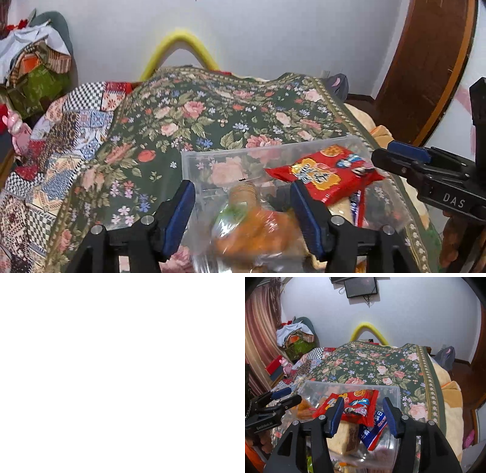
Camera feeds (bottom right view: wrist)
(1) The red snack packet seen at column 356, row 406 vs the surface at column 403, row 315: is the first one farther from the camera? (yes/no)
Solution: no
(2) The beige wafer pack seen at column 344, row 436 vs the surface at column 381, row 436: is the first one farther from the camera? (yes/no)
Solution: no
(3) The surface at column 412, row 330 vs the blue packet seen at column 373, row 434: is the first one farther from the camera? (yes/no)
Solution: yes
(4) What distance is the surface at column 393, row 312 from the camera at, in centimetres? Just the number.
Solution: 94.8
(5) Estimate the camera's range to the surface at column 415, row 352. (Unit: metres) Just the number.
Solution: 0.397
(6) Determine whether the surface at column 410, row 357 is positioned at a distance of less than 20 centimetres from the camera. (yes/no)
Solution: no
